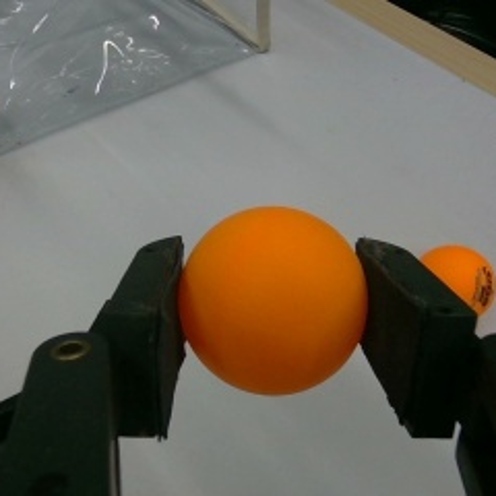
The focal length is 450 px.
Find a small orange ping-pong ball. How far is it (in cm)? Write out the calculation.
Location: (457, 263)
Opposite edges: (438, 246), (493, 296)
Span in the image = sqrt((493 - 438)**2 + (296 - 246)**2) = 74 px
Real span ~ 3.4 cm
Depth = focal length * real span / span in the image = 450 * 3.4 / 74 = 20.7 cm
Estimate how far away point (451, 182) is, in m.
0.299
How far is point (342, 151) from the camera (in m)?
0.309
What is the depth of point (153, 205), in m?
0.269
